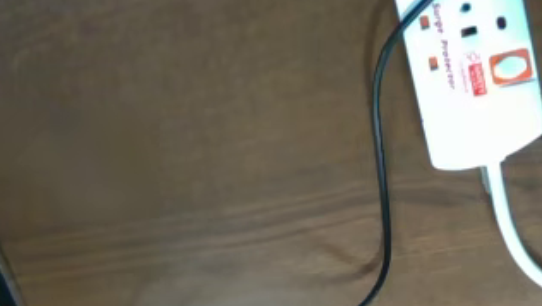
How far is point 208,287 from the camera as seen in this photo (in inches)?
16.25

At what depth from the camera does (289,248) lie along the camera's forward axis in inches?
14.96

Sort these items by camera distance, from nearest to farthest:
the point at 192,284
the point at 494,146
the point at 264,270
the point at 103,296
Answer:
the point at 494,146 → the point at 264,270 → the point at 192,284 → the point at 103,296

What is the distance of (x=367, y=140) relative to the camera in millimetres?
347

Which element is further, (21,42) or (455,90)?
(21,42)

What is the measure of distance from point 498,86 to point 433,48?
0.135ft

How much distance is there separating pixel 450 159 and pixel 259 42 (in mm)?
146

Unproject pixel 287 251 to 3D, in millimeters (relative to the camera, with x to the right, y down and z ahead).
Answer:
(12, 67, 381)

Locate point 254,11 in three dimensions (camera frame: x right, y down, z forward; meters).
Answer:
(-0.008, -0.090, 0.371)

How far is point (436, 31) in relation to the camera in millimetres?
296

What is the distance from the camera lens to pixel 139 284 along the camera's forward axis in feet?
1.440

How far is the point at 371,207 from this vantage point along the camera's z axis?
350 mm

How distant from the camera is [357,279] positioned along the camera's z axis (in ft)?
1.183

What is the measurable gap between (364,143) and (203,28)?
0.132 m

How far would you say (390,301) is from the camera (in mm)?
352

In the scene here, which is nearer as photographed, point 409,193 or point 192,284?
point 409,193

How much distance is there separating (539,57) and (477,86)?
0.044 m

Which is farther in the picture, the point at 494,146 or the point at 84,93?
the point at 84,93

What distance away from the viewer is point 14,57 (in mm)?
462

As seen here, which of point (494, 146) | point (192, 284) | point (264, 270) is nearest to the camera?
point (494, 146)

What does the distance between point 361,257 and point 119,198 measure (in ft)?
0.620

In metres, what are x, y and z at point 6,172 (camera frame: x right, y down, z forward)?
(-0.204, 0.017, 0.482)

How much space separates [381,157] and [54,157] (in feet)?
0.844
